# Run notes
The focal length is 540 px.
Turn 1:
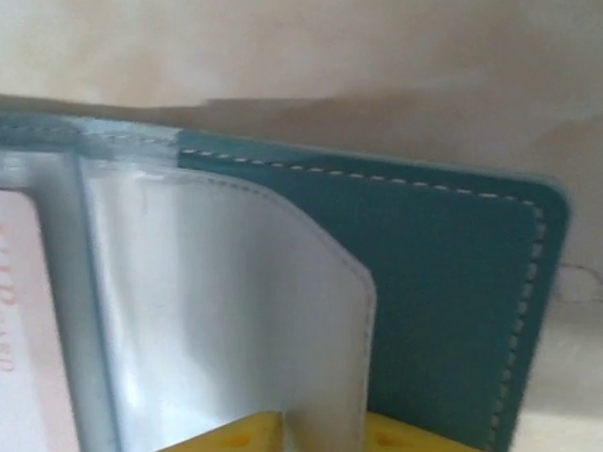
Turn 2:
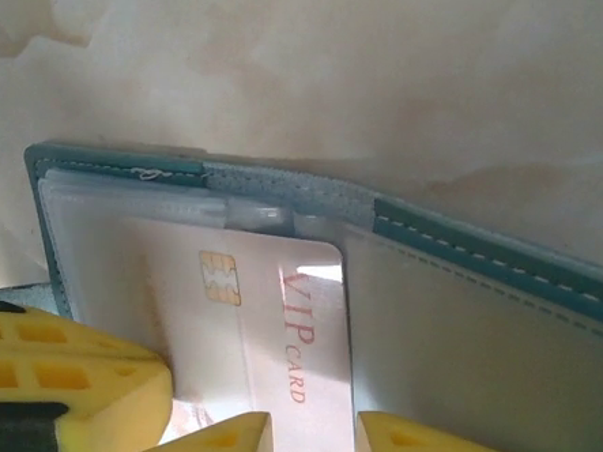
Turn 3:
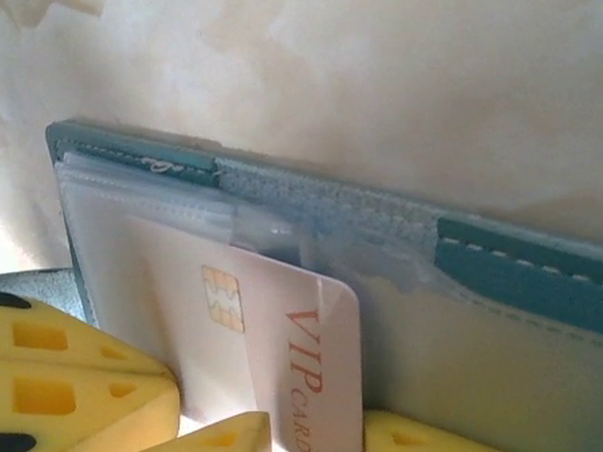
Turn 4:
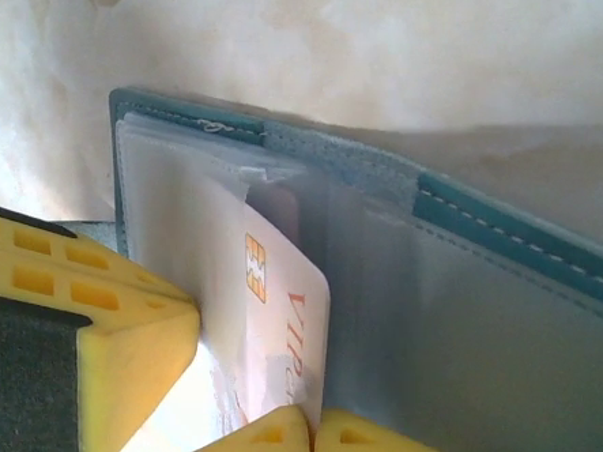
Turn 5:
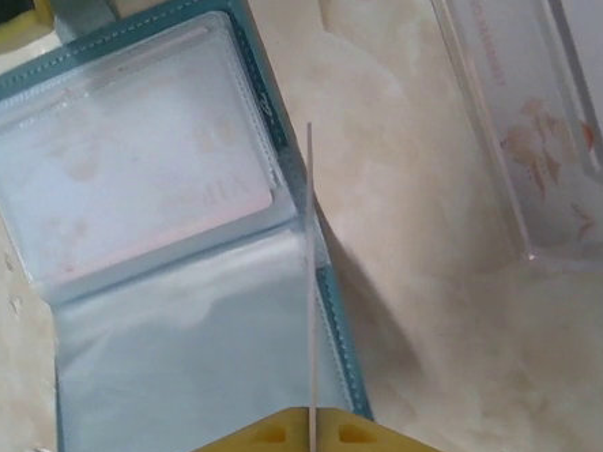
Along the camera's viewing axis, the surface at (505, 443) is 18.0 cm out.
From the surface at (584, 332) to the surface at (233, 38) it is 14.8 cm.
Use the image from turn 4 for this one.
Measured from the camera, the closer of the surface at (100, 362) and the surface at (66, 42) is the surface at (100, 362).
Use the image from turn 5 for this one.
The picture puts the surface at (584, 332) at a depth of 17.2 cm.
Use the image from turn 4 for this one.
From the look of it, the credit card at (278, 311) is 9.9 cm from the camera.
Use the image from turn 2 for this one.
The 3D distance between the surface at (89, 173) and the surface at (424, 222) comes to 8.0 cm.
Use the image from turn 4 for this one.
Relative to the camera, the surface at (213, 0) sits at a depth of 11.4 cm.
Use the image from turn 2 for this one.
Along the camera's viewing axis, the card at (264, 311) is 10.5 cm out.
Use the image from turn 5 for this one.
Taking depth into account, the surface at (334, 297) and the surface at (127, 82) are 9.6 cm apart.
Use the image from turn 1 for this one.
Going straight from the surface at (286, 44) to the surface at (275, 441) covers 6.0 cm.
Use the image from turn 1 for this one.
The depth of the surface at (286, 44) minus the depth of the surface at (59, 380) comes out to -2.1 cm.
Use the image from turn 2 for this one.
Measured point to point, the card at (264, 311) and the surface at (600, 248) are 6.0 cm apart.
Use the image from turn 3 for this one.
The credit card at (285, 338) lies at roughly 8.6 cm from the camera.
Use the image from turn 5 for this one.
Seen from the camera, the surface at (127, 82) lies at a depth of 17.2 cm.
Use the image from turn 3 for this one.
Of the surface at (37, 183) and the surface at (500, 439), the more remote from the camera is the surface at (37, 183).
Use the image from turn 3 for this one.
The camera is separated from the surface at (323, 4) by 7.0 cm.
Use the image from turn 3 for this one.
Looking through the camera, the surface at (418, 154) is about 6.9 cm away.
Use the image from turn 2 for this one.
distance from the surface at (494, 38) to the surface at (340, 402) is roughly 6.9 cm
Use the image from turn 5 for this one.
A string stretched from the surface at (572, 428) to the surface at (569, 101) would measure 10.8 cm.
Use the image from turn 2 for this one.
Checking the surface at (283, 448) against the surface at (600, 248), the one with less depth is the surface at (600, 248).
